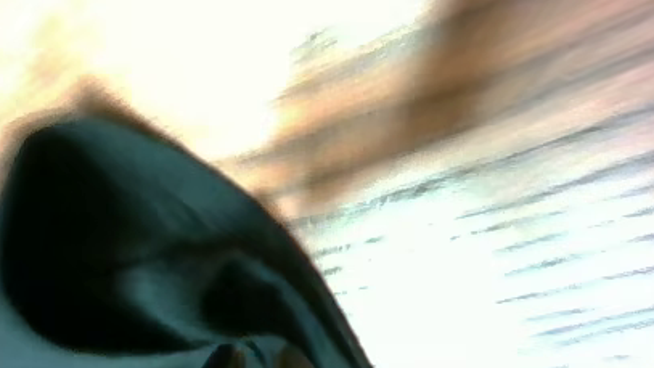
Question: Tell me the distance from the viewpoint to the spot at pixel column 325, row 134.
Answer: 108 millimetres.

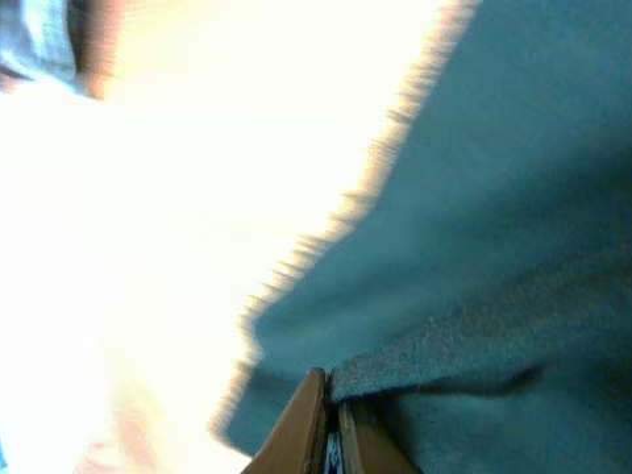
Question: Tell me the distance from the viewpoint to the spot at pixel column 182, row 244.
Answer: 224 millimetres.

